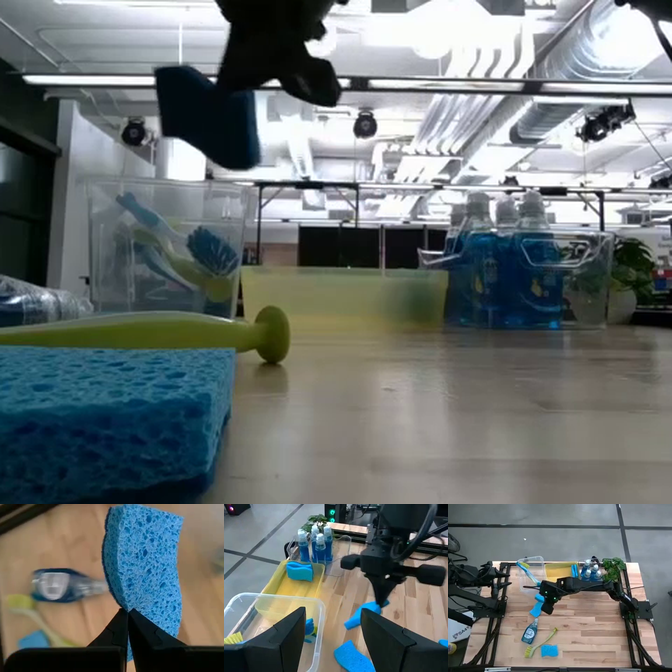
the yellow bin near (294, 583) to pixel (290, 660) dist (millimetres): 578
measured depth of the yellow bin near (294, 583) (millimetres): 624
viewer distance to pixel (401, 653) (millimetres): 64
